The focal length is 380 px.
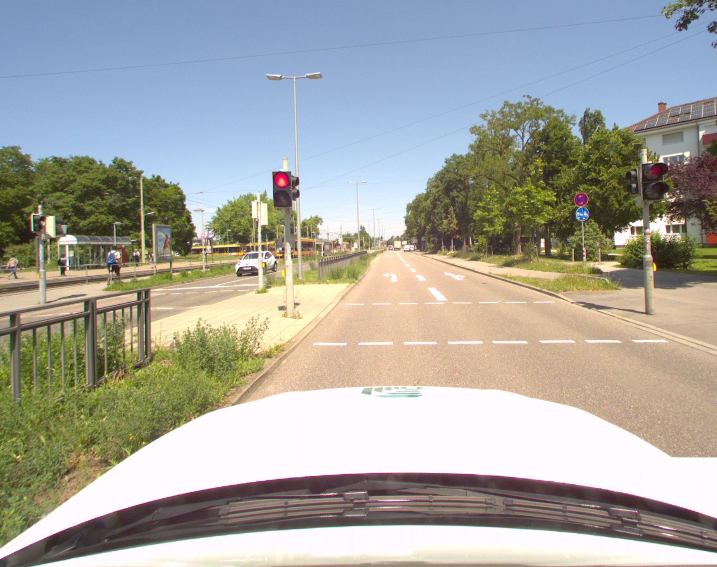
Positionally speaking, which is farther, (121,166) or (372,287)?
(121,166)

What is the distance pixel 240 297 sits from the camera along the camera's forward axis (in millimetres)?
12332

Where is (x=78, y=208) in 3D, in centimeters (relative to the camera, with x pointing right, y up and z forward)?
(-3950, 1074, 5583)

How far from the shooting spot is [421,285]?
14.0 metres

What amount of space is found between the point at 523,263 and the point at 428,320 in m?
15.1

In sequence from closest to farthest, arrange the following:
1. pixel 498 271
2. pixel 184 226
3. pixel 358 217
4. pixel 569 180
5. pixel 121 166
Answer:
pixel 498 271 < pixel 569 180 < pixel 358 217 < pixel 121 166 < pixel 184 226

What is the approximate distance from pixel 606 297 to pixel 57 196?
64.1 m

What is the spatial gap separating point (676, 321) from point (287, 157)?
8.17 meters

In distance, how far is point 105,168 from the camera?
58.6 metres

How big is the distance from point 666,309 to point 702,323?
1.31 meters

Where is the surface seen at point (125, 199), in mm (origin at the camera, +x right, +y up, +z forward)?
(-33111, 12111, 55627)

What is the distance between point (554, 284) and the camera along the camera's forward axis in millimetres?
11224

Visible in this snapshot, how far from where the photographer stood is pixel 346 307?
972cm

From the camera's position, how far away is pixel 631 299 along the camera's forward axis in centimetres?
878

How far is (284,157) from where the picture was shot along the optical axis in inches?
308

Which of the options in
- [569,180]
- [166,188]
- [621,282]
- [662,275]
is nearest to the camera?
[621,282]

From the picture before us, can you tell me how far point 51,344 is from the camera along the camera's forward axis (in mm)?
4552

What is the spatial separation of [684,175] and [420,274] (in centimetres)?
2542

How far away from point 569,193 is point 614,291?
2589cm

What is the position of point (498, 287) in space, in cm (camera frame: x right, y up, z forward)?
(494, -12, 1286)

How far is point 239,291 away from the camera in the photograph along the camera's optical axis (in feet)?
48.7

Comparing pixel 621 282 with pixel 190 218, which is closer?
pixel 621 282

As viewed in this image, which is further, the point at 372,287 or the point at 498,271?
the point at 498,271
